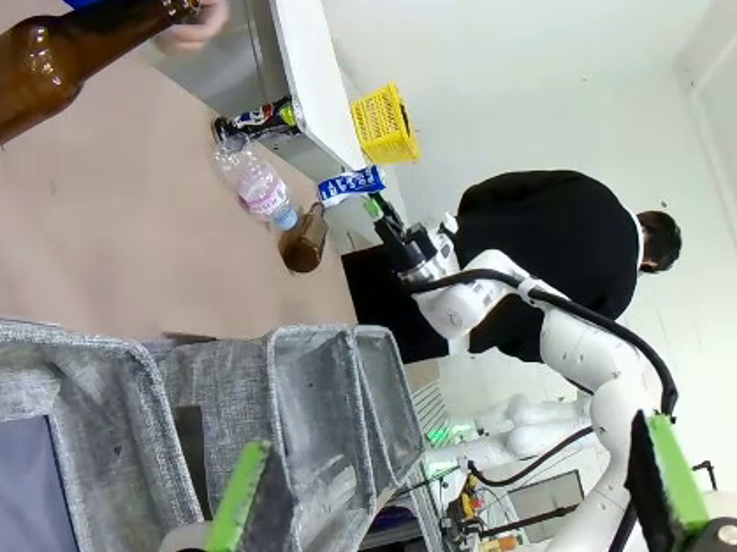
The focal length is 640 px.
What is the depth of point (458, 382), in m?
3.538
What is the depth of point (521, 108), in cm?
375.2
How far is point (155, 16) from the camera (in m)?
0.265
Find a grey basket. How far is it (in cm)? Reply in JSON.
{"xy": [396, 396], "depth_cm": 106.6}
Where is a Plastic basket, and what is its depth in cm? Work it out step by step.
Position in the image: (384, 130)
Edge pixels: (371, 93), (395, 163)
Size in the image = sqrt((395 - 371)**2 + (163 - 93)**2) = 74 px
Physical size ~ 27.9 cm
Distance from the camera = focal length * physical size / size in the image = 640 * 27.9 / 74 = 241.3 cm
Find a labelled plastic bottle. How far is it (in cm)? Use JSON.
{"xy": [250, 176], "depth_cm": 76.6}
